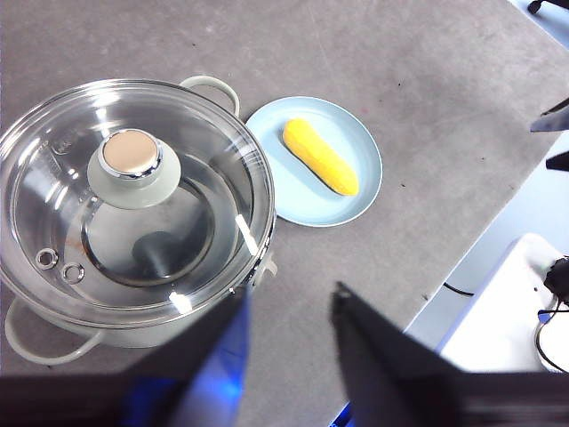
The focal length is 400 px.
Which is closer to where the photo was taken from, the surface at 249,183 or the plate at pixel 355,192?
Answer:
the surface at 249,183
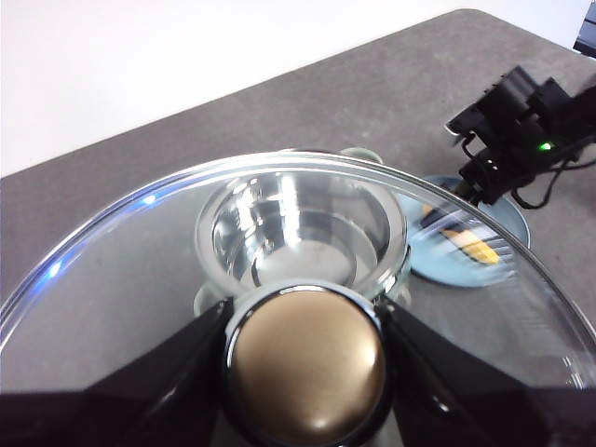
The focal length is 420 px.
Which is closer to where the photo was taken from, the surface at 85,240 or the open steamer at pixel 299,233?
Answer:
the surface at 85,240
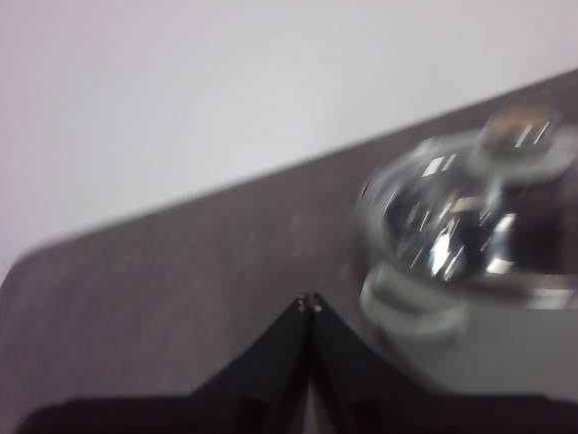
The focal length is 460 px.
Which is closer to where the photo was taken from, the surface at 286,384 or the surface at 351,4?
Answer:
the surface at 286,384
